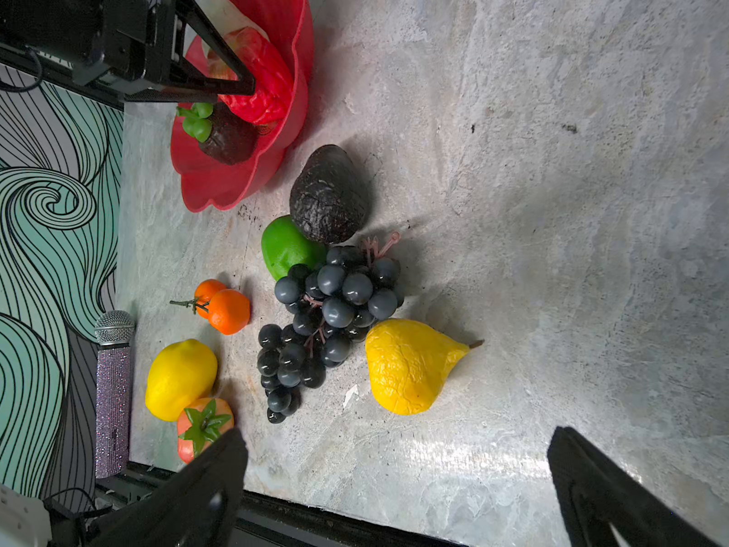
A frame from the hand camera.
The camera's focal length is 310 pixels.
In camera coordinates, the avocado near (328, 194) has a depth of 0.213 m.
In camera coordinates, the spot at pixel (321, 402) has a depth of 0.272 m.
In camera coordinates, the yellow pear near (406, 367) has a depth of 0.165 m.
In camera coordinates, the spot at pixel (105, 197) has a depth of 0.748 m.
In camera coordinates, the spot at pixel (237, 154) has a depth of 0.351 m.
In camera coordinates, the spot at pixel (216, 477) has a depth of 0.083 m.
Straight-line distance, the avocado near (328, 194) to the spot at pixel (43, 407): 0.732 m.
